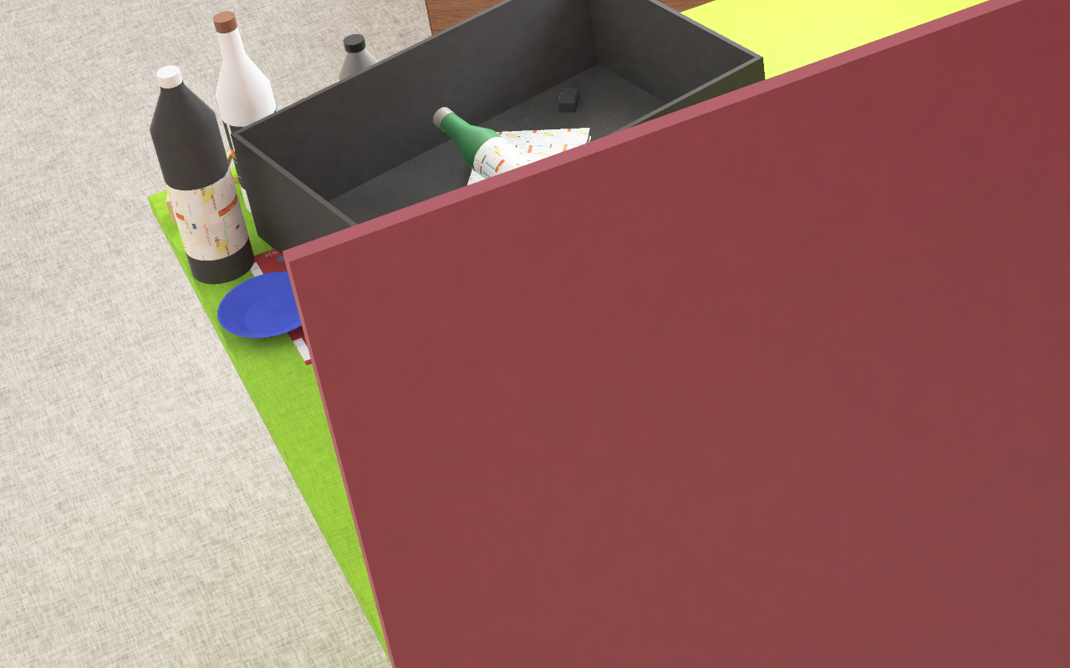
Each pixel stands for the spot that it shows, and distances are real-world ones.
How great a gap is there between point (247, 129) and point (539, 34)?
0.48m

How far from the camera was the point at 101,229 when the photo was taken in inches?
182.35

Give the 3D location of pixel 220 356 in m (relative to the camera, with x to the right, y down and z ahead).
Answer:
(-0.585, 0.043, 4.230)

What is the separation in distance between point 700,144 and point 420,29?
9.756 feet

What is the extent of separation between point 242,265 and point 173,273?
1.42 meters

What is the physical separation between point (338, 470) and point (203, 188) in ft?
1.57

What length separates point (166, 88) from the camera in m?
2.93

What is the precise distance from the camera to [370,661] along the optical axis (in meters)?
3.55

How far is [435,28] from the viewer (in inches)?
170.02

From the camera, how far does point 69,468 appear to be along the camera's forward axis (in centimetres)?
403.4

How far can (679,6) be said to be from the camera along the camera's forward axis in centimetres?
424.2

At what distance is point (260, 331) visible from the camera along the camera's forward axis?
297.7 cm

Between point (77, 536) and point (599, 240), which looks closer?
point (599, 240)

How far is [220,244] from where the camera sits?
3047 millimetres

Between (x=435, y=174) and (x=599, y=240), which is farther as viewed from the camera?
(x=435, y=174)

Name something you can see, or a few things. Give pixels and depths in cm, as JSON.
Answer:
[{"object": "bottle", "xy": [199, 183], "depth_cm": 298.5}]

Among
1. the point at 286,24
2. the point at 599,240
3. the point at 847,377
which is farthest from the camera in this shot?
the point at 286,24

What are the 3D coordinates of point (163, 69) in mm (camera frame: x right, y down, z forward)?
(-479, -341, 2936)
